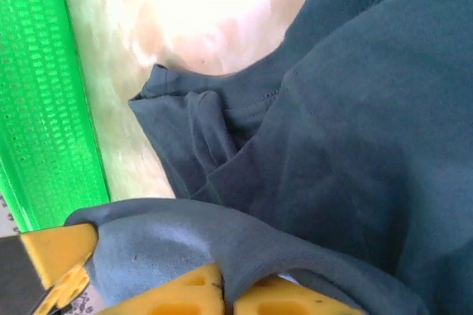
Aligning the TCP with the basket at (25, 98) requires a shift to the left.
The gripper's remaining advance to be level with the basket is twenty-two centimetres.
